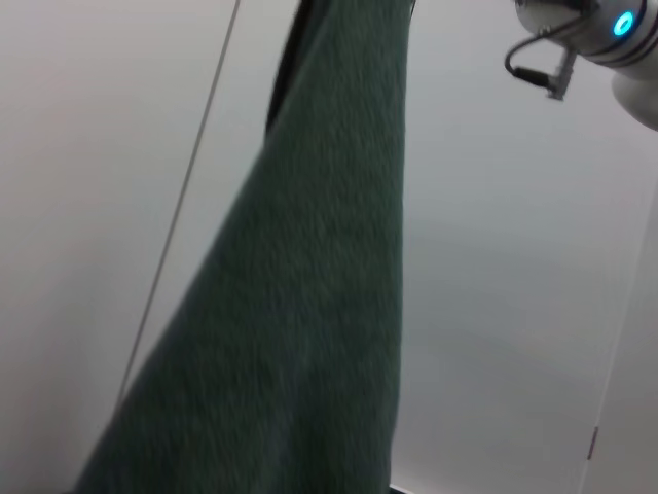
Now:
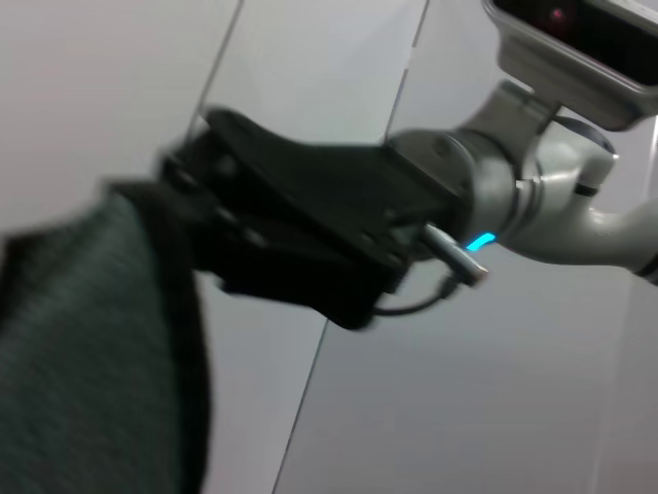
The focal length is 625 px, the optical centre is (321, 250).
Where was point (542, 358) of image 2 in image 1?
[571, 249]
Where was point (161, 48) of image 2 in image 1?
out of view
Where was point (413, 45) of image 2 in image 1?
out of view
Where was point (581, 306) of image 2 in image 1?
[611, 197]
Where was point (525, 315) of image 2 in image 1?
[556, 208]
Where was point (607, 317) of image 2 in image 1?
[636, 208]
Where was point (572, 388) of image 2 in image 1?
[599, 276]
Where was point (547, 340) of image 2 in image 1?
[576, 231]
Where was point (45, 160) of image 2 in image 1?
[104, 97]
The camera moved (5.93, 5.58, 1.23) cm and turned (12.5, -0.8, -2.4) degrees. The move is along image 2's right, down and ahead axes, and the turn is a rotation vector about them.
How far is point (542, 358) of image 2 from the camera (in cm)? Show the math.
Same point in image 1: (571, 249)
Lens distortion: small
Corrected for the turn = (571, 249) rotated by (-12.5, 0.8, 2.4) degrees = (585, 399)
Disparity in x = 585 - 542 = 43 px
Pixels from centre = 585 - 321 = 264 px
Depth = (focal length × move right - pixels from centre × move ahead) / disparity = (625 × 5.93 - 264 × 1.23) / 43 = (3706.25 - 324.72) / 43 = 3381.53 / 43 = 78.6 cm
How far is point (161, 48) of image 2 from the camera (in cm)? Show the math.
Same point in image 1: out of view, so can't triangulate
Depth ≈ 59.0 cm
